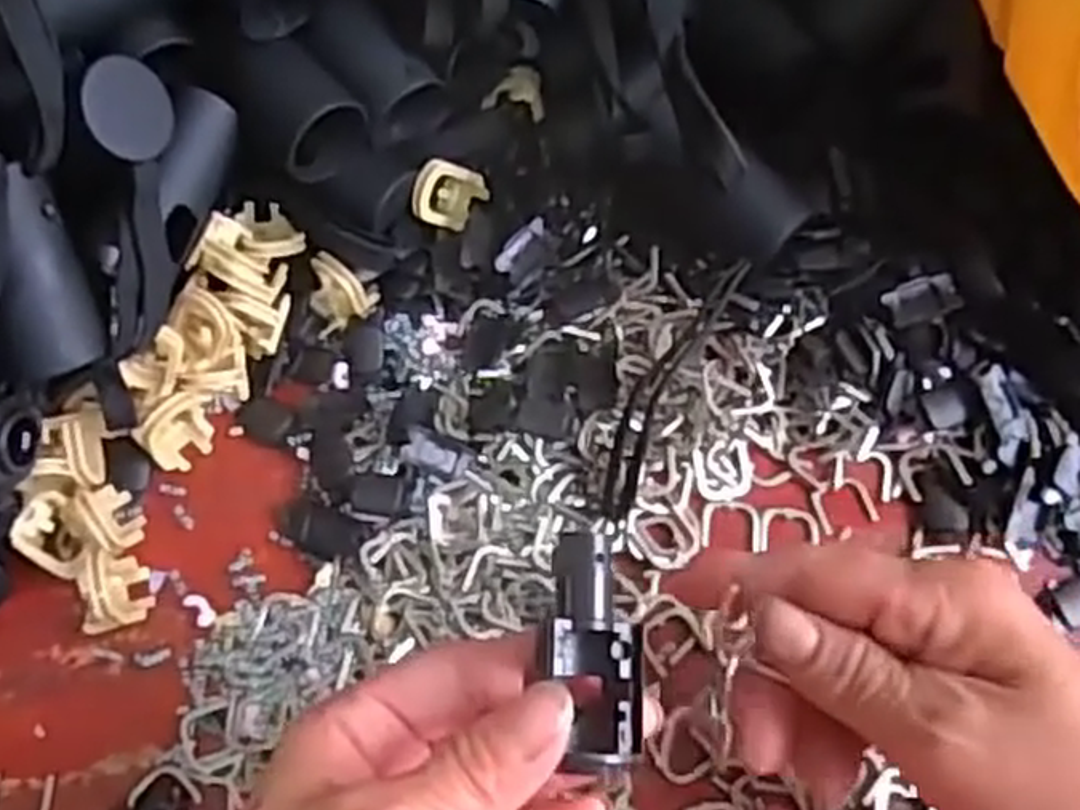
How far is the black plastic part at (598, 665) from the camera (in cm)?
26.8
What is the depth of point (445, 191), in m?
0.39
